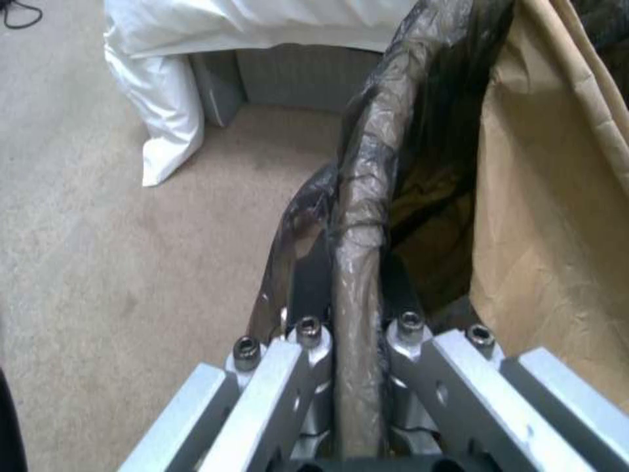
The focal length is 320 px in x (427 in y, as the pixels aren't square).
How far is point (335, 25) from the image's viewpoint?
1.670 ft

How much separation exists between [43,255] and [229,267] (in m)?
0.403

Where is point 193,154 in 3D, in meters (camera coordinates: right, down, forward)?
(-0.291, -0.154, 0.772)

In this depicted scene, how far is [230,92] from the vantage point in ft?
2.559

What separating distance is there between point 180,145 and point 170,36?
0.608 ft

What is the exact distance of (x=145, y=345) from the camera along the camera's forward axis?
55.8 centimetres

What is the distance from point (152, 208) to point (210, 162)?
0.150 meters

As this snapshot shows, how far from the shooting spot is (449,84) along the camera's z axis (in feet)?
0.481

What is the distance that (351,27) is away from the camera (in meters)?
0.502

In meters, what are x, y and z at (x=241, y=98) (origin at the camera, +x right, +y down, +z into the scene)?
(-0.185, -0.269, 0.815)

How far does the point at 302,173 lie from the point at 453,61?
1.932 ft

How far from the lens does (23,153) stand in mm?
816

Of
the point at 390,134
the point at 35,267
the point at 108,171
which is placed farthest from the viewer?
the point at 108,171

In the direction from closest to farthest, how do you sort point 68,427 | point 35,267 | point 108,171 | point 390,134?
1. point 390,134
2. point 68,427
3. point 35,267
4. point 108,171

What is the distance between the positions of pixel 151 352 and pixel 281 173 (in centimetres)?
37.3

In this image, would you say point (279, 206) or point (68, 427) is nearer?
point (68, 427)

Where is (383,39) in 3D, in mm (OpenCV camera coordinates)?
(109, -236, 502)

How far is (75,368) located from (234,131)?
49.3cm

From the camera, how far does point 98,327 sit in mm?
579

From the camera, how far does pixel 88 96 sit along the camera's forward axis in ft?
3.015

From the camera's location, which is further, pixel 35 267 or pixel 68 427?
pixel 35 267

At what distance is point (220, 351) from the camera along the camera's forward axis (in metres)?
0.546

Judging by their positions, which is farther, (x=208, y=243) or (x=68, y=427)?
(x=208, y=243)
